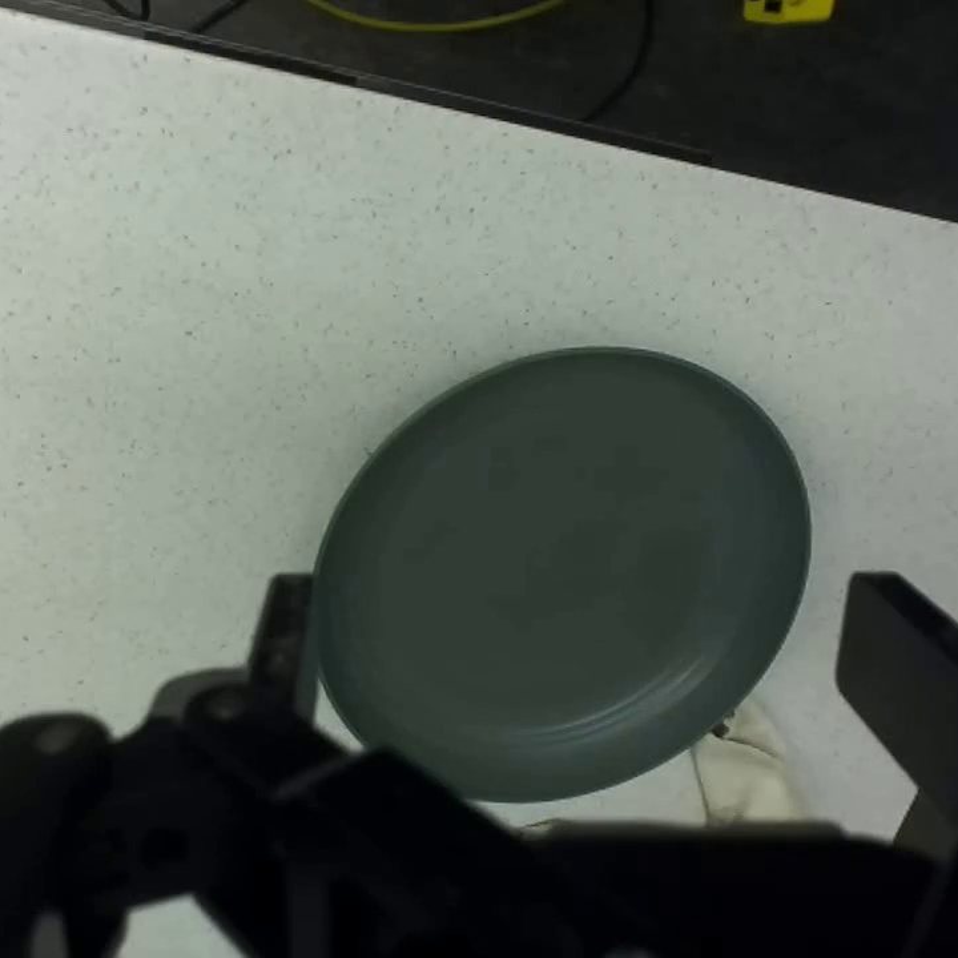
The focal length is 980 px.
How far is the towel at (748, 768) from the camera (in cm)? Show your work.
Real span ≈ 5.3 cm
Edge pixels: (697, 788), (785, 755)
Apparent span = √((785 - 697)² + (788 - 755)²) = 94 px
Depth = focal length · real span / apparent span = 980 · 5.3 / 94 = 55.3 cm
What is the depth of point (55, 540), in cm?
45.8
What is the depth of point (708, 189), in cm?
44.4
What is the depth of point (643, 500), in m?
0.499
